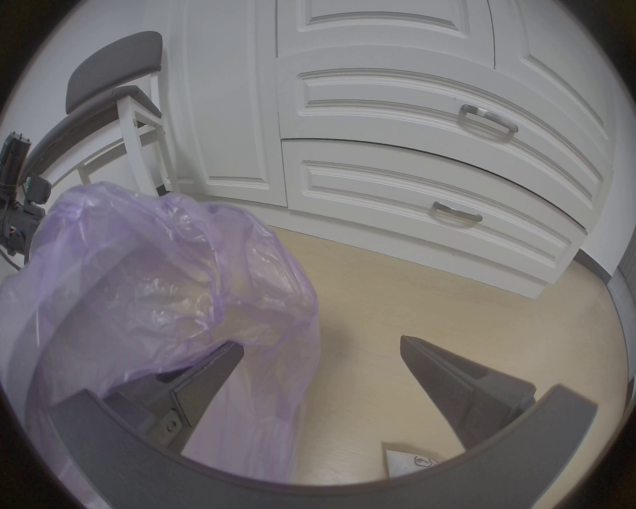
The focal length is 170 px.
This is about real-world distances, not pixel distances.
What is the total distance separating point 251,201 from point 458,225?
55.1 cm

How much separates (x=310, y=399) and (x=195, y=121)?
75.6 centimetres

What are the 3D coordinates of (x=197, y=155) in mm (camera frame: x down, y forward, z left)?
(-347, 470, 417)

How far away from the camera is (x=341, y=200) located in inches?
15.20

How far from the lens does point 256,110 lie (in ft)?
1.027

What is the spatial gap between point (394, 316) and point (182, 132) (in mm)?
845

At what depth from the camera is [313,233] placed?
0.490 metres

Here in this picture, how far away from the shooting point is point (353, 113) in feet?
0.834

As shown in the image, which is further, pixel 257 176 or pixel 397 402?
pixel 257 176

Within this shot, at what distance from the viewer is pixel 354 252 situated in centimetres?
44.7

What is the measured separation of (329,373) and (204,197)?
73.5 cm

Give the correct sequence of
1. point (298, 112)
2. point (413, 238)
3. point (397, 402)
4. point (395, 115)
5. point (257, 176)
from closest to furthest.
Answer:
point (397, 402)
point (395, 115)
point (298, 112)
point (413, 238)
point (257, 176)

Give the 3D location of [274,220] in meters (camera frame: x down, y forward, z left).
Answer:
(-0.108, 0.527, 0.136)

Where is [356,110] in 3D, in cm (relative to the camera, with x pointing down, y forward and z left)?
(-26.0, 24.9, -7.1)

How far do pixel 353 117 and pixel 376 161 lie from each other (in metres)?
0.094

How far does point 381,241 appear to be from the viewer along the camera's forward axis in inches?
16.20

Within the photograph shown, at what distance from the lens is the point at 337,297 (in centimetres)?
34.5

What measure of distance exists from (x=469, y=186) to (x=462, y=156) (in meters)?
0.058

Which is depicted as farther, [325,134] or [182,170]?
[182,170]

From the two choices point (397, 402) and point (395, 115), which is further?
point (395, 115)

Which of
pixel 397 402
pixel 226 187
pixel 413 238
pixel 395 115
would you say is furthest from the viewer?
pixel 226 187

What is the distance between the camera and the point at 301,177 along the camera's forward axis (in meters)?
0.388

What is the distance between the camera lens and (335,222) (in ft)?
1.433
